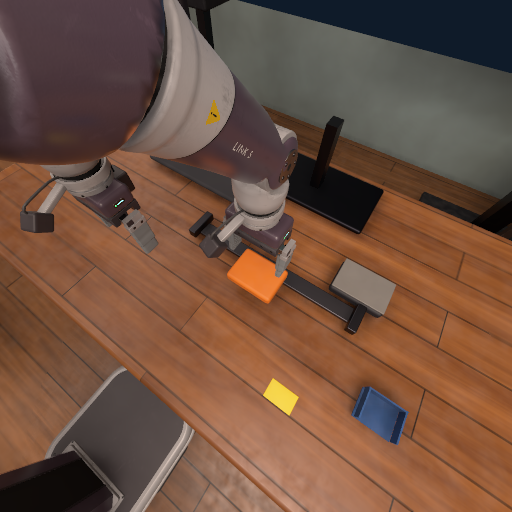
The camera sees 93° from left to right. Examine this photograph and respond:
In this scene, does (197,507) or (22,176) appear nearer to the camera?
(22,176)

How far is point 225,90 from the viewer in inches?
4.98

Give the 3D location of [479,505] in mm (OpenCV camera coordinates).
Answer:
(388, 433, 420)

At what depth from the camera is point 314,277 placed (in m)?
0.626

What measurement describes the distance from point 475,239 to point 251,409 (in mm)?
756

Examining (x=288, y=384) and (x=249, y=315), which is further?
(x=249, y=315)

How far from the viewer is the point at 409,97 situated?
163.6cm

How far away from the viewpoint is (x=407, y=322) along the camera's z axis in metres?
0.572

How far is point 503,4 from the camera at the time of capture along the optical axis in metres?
0.326

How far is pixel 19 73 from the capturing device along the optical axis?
0.056 metres

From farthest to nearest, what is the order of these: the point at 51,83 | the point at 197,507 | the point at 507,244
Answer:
the point at 197,507 > the point at 507,244 > the point at 51,83

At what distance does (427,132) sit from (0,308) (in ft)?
9.540

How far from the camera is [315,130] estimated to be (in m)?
2.137

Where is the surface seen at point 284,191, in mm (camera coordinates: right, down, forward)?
(34, -76, 286)

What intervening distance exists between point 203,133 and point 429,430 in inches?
25.37

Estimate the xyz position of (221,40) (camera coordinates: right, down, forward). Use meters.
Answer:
(-0.298, -1.859, 2.084)

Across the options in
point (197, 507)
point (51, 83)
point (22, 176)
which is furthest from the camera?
point (197, 507)

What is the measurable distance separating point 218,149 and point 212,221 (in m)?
0.573

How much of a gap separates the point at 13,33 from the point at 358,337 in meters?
0.625

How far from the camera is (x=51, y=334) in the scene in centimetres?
126.9

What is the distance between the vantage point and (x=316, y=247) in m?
0.670

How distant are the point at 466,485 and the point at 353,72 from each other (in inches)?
85.05

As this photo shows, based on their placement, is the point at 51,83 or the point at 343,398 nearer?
the point at 51,83
